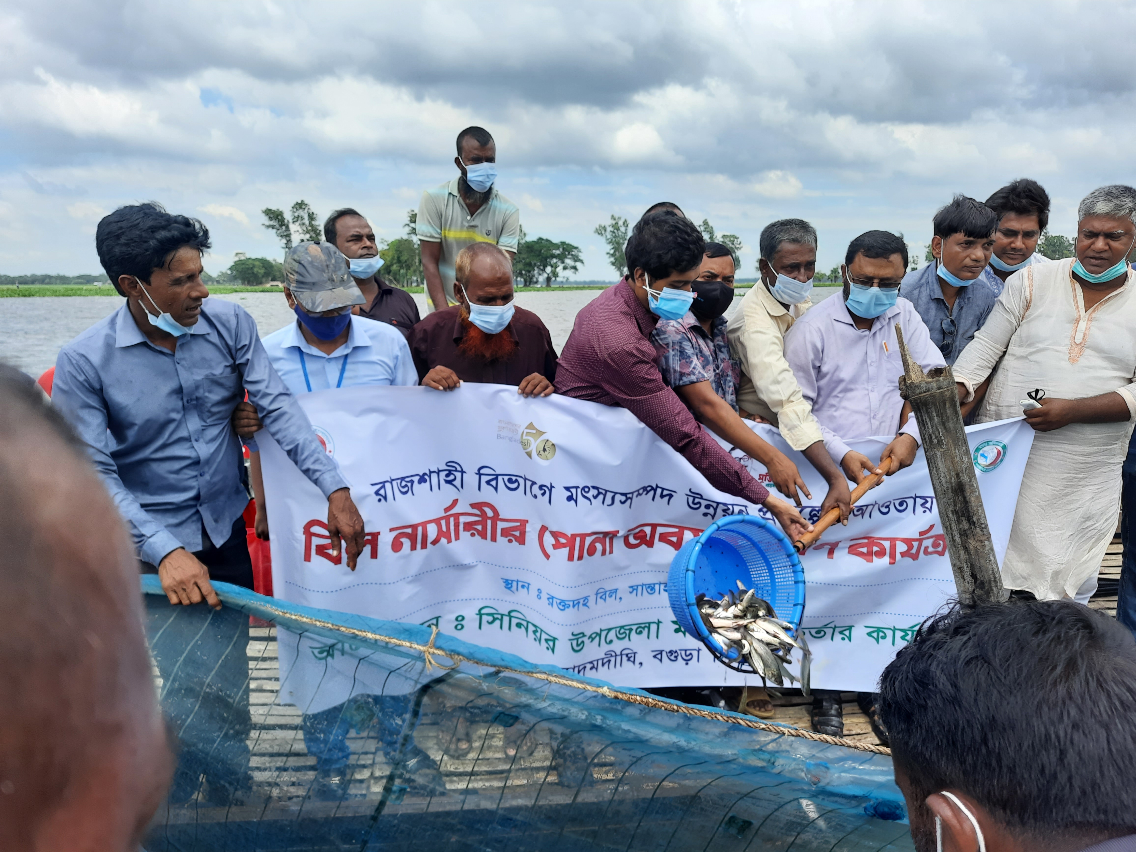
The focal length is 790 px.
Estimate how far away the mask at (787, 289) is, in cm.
220.4
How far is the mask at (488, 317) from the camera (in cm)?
208.0
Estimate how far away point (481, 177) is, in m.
2.780
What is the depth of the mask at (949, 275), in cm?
207.0
